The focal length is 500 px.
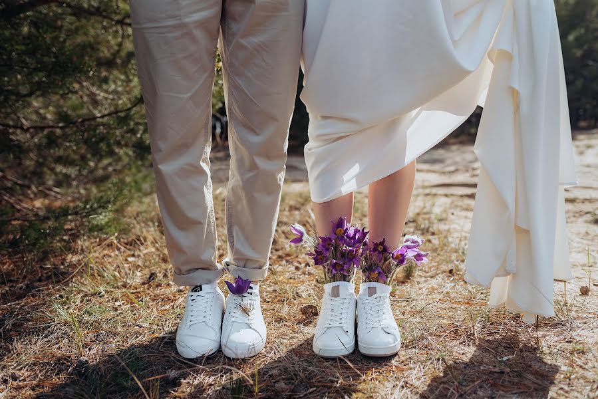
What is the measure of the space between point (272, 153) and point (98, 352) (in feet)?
2.33

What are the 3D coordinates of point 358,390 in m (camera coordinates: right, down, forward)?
(0.14, 0.44, 1.15)

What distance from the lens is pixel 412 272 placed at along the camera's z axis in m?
1.88

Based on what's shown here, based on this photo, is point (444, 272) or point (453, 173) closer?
point (444, 272)

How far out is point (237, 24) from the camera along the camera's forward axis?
1235 millimetres

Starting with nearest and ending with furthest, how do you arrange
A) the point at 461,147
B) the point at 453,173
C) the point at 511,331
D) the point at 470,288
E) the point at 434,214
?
the point at 511,331
the point at 470,288
the point at 434,214
the point at 453,173
the point at 461,147

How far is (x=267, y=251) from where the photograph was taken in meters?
1.42

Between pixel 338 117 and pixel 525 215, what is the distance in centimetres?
54

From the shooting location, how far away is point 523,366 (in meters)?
1.23

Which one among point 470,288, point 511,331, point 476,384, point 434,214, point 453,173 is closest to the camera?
point 476,384

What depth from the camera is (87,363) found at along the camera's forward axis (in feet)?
4.26

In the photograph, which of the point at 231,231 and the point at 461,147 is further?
the point at 461,147

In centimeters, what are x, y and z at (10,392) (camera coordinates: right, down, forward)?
(-68, 46, 119)

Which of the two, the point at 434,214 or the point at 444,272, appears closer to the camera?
the point at 444,272

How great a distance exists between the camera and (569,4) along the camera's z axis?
5.44m

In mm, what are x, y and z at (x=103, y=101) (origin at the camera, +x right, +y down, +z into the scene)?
(-1102, -553, 2844)

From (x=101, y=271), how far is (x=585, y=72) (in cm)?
551

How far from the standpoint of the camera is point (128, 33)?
2441mm

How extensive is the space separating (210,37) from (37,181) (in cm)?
237

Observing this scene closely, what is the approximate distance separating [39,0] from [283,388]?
5.94 feet

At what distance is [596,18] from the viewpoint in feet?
18.0

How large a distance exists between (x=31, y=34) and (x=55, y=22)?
0.26 metres

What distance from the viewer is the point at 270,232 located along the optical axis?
1394mm
